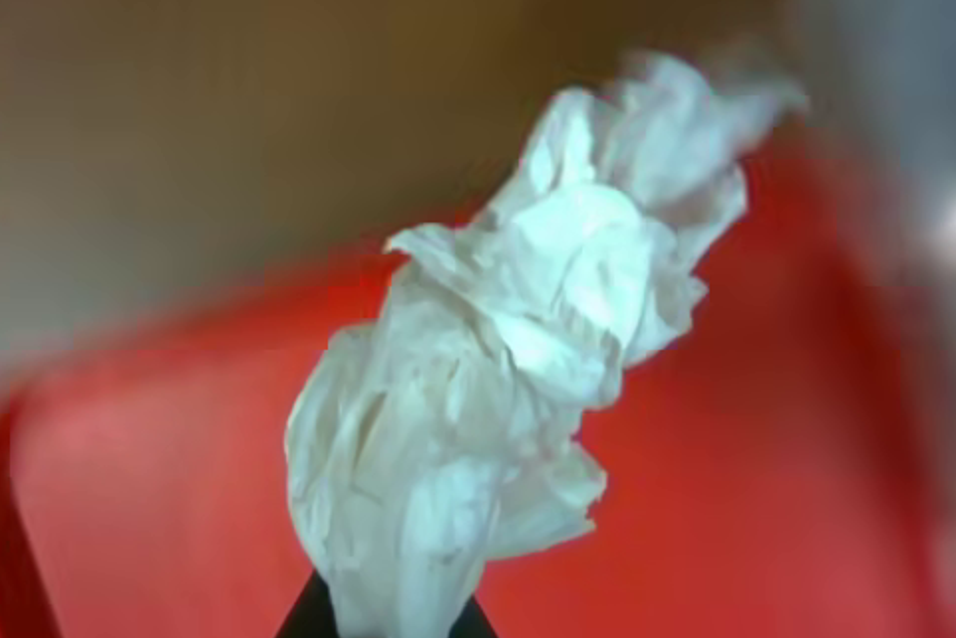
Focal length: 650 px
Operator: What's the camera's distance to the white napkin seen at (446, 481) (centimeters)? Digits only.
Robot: 8.0
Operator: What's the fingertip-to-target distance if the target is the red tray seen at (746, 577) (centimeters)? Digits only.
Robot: 13.9
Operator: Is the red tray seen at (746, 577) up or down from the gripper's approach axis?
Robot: down
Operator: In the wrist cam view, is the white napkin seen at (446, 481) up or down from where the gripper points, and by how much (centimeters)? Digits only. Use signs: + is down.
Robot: -2.0
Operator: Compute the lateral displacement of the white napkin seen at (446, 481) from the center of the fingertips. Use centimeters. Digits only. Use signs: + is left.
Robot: -0.8
